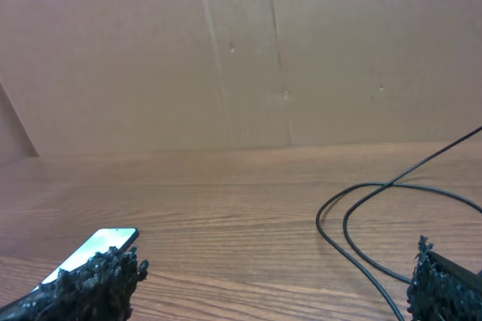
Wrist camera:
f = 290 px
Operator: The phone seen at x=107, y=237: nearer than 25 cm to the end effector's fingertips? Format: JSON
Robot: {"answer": false}
